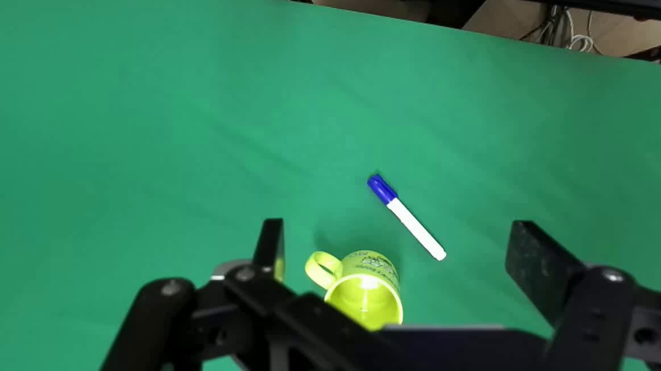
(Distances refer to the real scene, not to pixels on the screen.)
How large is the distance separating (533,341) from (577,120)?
18.34 inches

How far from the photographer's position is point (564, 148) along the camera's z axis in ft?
1.598

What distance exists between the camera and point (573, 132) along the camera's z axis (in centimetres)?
48.3

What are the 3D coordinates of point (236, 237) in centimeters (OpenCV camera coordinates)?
(-12.6, 6.9, 55.2)

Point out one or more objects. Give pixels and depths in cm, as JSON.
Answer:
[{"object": "green cloth", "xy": [125, 122], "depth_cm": 55.1}, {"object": "blue marker", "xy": [408, 218], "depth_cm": 50.5}, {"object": "yellow mug", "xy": [367, 292], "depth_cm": 53.4}]

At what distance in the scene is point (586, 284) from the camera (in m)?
0.113

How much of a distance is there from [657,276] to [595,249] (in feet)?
0.253

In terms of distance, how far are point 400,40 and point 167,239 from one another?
1.308 feet

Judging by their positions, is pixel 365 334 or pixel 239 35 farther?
pixel 239 35

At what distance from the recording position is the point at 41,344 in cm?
62.4

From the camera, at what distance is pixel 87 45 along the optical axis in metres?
0.542

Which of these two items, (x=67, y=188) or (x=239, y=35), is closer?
(x=239, y=35)

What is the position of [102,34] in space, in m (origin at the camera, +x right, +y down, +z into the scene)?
(-0.298, -0.197, 0.537)

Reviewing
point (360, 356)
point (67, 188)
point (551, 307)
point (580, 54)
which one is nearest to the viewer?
point (360, 356)

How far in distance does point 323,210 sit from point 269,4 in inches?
10.30

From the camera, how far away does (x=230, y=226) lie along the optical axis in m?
0.551

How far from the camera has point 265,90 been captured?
1.705ft

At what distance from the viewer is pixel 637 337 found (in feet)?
0.382
